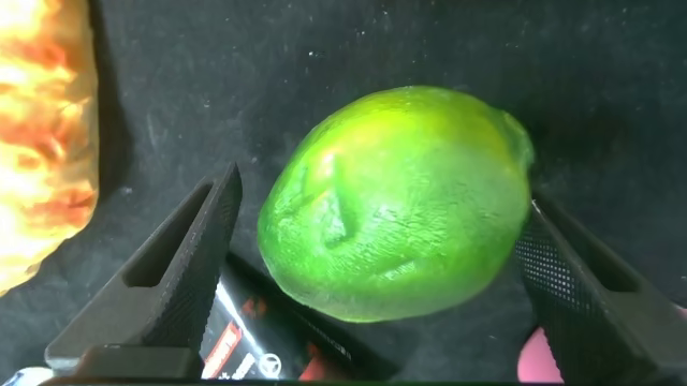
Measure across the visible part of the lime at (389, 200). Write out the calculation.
Physical size ≈ 6.0 cm
Endpoints: (294, 153), (506, 259)
Size in pixels = √((506 - 294)² + (259 - 153)²) = 237 px
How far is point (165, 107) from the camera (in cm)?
13.0
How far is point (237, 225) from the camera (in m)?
0.151
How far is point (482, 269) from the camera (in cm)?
8.2
